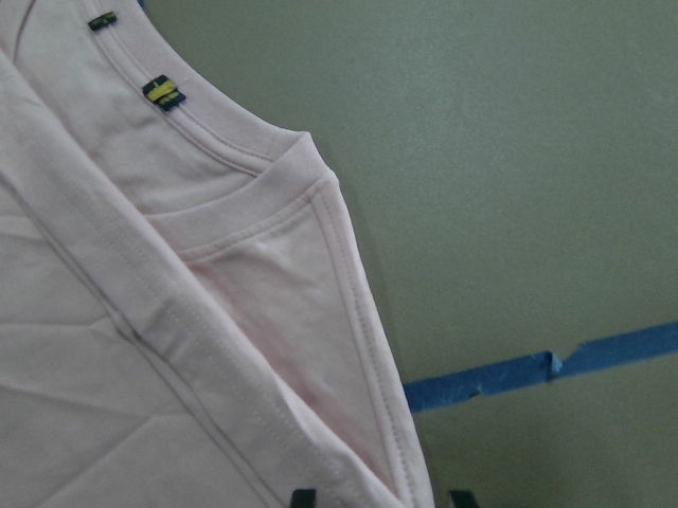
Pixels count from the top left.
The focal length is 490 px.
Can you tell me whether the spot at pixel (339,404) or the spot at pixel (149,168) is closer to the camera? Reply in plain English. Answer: The nearer one is the spot at pixel (339,404).
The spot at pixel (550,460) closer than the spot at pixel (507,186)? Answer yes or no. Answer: yes
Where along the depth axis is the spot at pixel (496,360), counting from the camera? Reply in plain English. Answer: Somewhere near 6.7 inches.
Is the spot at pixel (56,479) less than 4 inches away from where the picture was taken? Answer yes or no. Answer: no
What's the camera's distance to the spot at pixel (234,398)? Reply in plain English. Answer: Depth: 6.7 inches.
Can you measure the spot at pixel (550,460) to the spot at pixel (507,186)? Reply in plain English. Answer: It's about 3.8 inches.
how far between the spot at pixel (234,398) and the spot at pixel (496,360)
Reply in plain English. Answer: Estimated: 3.6 inches.
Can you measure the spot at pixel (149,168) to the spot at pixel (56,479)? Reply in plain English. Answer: Around 4.6 inches, point to point.
